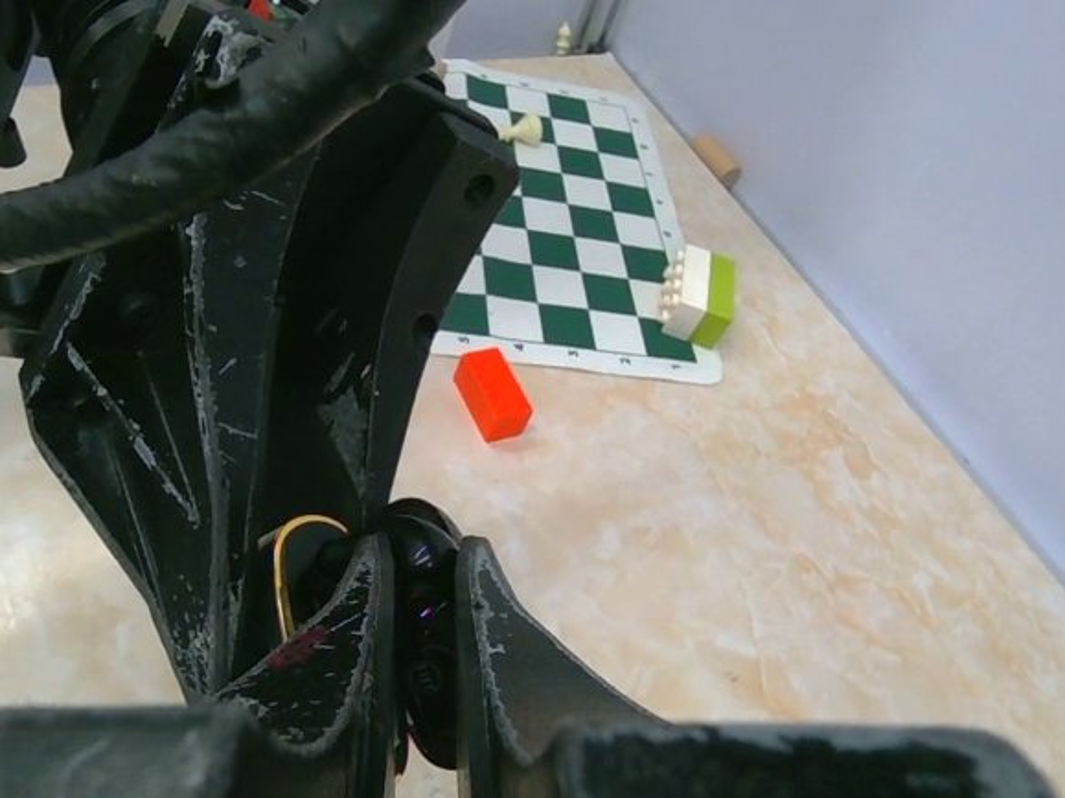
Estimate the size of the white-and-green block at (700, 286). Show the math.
Actual size ~ 6.7 cm
Edge pixels: (693, 342), (706, 251)
Apparent size = sqrt((706 - 693)**2 + (342 - 251)**2) = 92 px
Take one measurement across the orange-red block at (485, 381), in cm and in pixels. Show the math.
Actual size ~ 5.5 cm
Edge pixels: (470, 353), (514, 434)
Apparent size = sqrt((514 - 470)**2 + (434 - 353)**2) = 92 px
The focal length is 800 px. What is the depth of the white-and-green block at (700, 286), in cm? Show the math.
Distance from the camera = focal length * actual size / apparent size = 800 * 6.7 / 92 = 58.3 cm
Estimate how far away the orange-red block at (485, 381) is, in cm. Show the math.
Distance from the camera = focal length * actual size / apparent size = 800 * 5.5 / 92 = 47.8 cm
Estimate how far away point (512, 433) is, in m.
0.476
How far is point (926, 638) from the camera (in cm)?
46.8
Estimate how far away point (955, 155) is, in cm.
54.3
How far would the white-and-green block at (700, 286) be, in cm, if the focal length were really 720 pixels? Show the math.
Distance from the camera = focal length * actual size / apparent size = 720 * 6.7 / 92 = 52.4 cm
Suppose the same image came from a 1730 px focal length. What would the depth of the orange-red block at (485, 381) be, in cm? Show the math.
Distance from the camera = focal length * actual size / apparent size = 1730 * 5.5 / 92 = 103.4 cm
